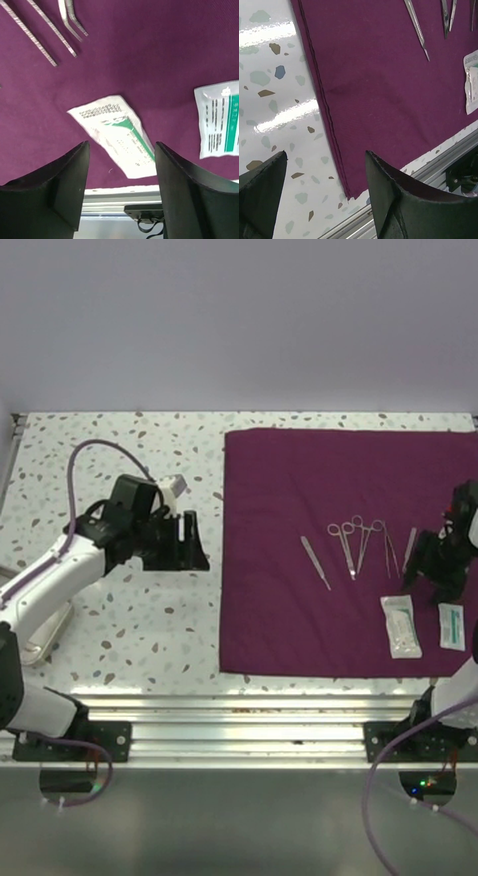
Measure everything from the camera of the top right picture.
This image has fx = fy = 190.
How far forward, along the gripper's axis, is the cloth at [373, 89] from the tips of the jaws?
=> 147 mm
You're trying to reach the cloth at [373, 89]. Move left or right?
=> right
